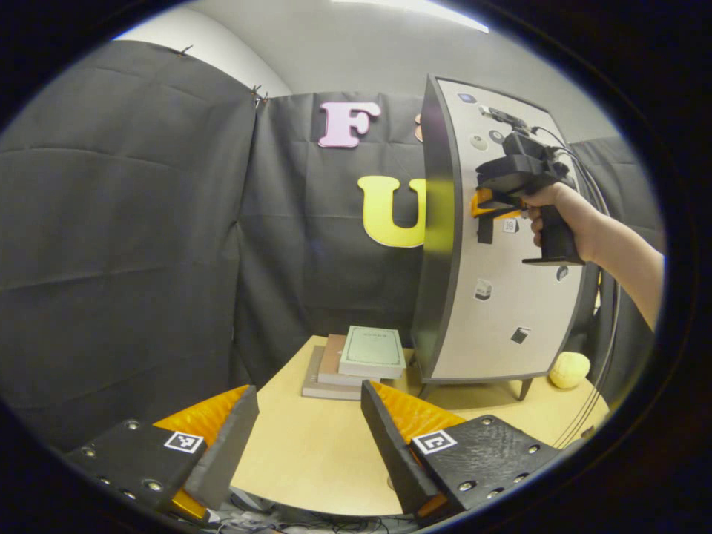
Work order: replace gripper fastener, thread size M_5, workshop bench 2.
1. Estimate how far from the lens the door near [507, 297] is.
45.8 cm.
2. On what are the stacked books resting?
The stacked books are resting on the light wooden table.
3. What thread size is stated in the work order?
The work order states a thread size of M_5.
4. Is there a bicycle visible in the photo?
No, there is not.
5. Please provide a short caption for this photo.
A person holds a black gripper device against a grey cabinet on a wooden table, with decorative letters on a dark curtain behind.
